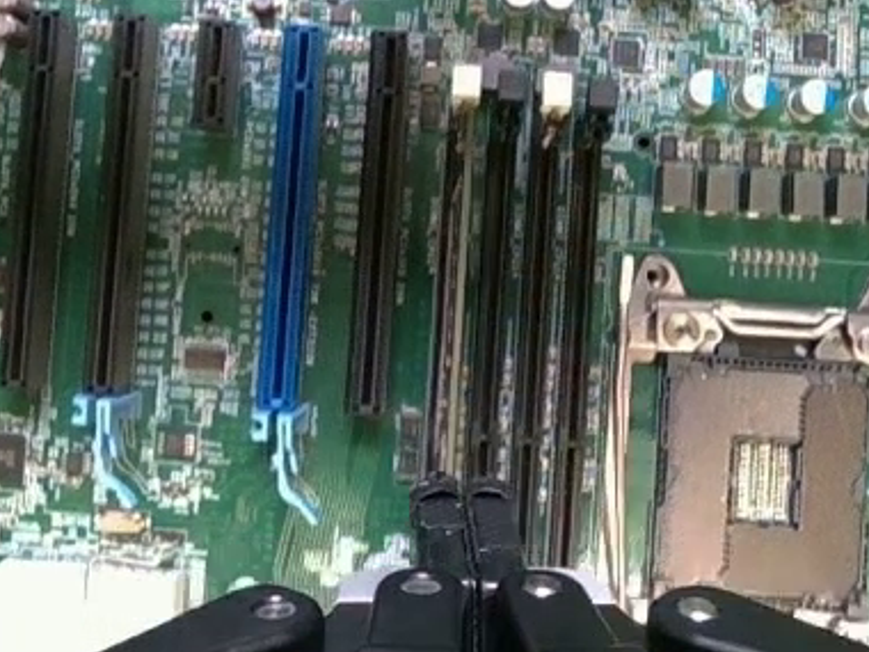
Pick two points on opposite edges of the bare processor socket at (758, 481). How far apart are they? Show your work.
Actual span ≈ 4.8 cm
Edge pixels: (663, 476), (862, 487)
Span in pixels = √((862 − 663)² + (487 − 476)²) = 199 px
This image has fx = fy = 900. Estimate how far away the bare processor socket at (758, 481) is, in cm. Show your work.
Depth = focal length × actual span ÷ span in pixels = 900 × 4.8 ÷ 199 = 21.7 cm
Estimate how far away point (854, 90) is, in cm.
21.9
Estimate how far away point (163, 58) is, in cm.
22.0
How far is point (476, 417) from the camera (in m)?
0.21
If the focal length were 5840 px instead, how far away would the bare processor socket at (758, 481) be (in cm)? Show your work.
Depth = focal length × actual span ÷ span in pixels = 5840 × 4.8 ÷ 199 = 140.9 cm
